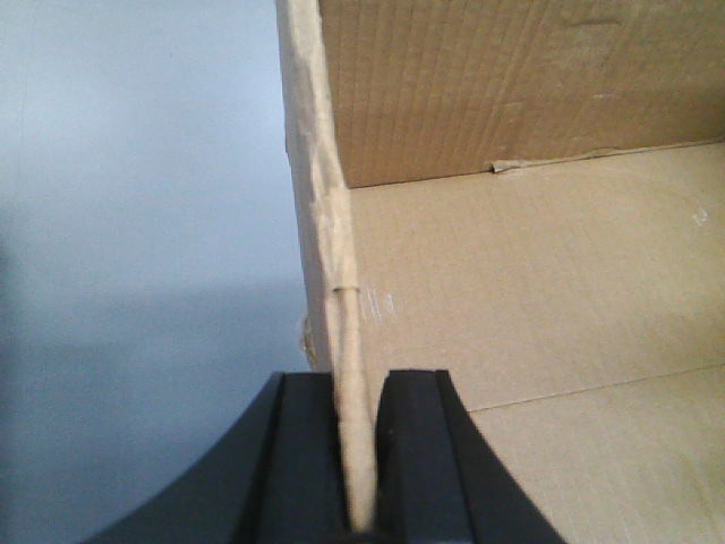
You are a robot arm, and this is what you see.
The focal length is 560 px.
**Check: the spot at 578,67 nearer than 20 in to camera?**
yes

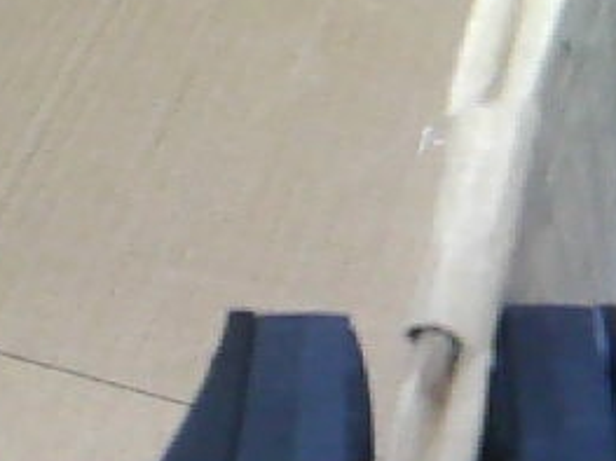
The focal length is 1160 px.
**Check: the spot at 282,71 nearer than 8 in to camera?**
no

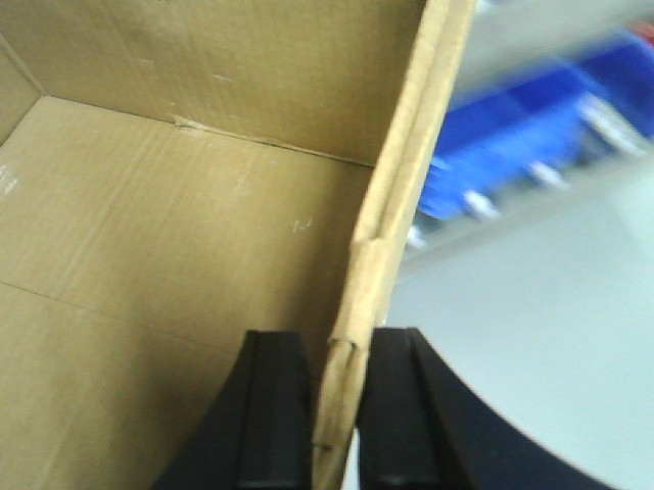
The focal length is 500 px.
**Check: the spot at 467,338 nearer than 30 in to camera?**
no

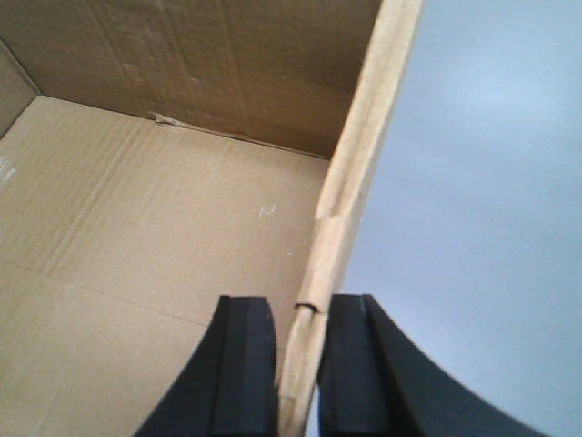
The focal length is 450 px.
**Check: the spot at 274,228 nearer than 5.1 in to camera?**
no

